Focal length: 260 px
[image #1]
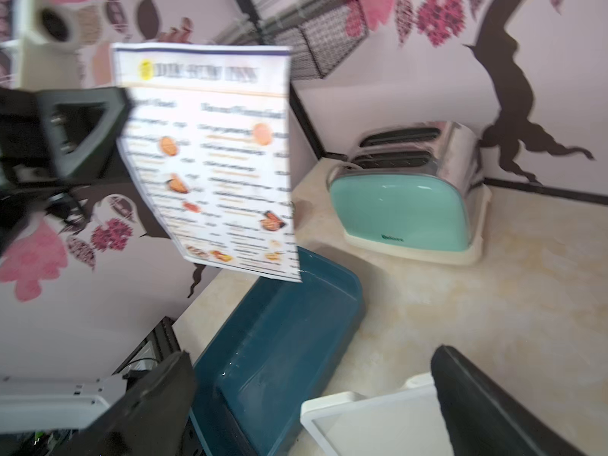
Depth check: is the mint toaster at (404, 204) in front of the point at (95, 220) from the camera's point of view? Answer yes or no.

yes

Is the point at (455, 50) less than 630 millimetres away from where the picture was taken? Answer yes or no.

yes

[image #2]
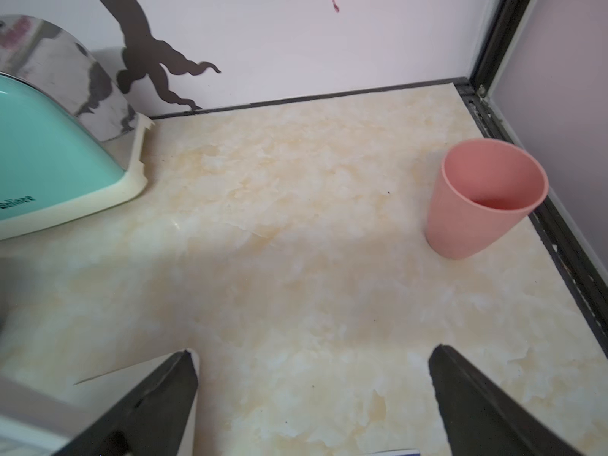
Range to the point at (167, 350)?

around 279 millimetres

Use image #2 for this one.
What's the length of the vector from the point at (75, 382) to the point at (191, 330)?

around 122 millimetres

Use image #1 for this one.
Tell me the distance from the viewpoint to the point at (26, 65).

around 210 millimetres

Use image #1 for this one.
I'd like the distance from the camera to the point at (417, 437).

around 242 millimetres

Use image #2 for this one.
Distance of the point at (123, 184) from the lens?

around 371 millimetres

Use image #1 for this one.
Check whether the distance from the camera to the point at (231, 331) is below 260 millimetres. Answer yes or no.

no

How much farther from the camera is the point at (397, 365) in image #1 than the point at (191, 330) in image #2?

132 millimetres

